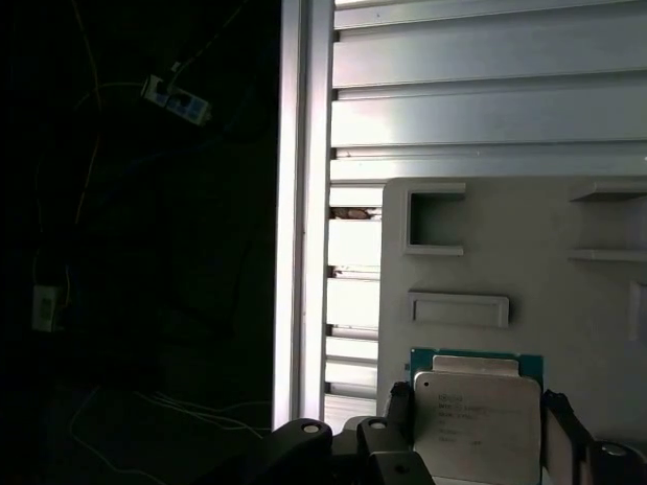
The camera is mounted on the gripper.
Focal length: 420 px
the spot at pixel (x=646, y=332) distance to camera ... 22.0 cm.
distant one of the spot at pixel (x=107, y=452), the spot at pixel (x=304, y=363) ... The spot at pixel (x=107, y=452).
the spot at pixel (x=443, y=308) or the spot at pixel (x=492, y=376) farther away ... The spot at pixel (x=443, y=308).
distance camera to the spot at pixel (x=502, y=119) ... 25.1 cm.
measured depth of the spot at pixel (x=97, y=75) ... 128.9 cm.
Euclidean distance the spot at pixel (x=304, y=363) to the spot at pixel (x=492, y=376) ... 15.8 cm.
